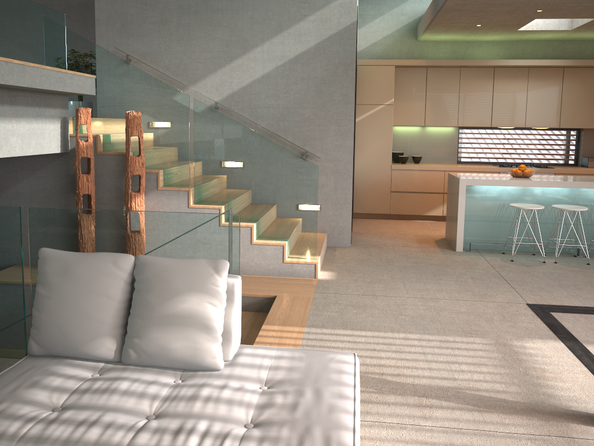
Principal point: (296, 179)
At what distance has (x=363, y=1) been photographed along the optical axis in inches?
341

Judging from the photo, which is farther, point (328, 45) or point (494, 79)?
point (494, 79)

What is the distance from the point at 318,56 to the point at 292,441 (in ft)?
16.7

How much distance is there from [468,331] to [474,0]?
385 cm

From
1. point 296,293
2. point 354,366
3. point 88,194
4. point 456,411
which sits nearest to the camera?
point 354,366

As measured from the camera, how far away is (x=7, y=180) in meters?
5.36

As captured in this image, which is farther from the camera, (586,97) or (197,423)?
(586,97)

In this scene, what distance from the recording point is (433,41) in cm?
861

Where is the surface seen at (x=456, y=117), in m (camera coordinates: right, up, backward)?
(2.58, 1.01, -8.31)

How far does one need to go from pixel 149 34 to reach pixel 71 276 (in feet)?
15.5

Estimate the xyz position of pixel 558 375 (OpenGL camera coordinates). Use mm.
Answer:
(1604, -1199, -3147)

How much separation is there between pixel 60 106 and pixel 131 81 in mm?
729

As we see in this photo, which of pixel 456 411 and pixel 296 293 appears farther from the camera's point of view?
pixel 296 293

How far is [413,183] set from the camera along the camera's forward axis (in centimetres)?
827

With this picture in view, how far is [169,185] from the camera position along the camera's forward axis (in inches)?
206

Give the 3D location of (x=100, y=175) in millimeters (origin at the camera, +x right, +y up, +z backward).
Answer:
(-2009, 49, -5229)

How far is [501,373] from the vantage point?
3159 millimetres

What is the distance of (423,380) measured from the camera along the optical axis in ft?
10.0

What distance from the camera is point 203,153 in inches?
203

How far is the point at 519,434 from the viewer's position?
8.30ft

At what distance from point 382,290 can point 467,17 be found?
13.1ft

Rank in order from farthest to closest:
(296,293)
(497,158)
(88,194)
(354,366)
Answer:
(497,158) → (88,194) → (296,293) → (354,366)

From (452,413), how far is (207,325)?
1.41m
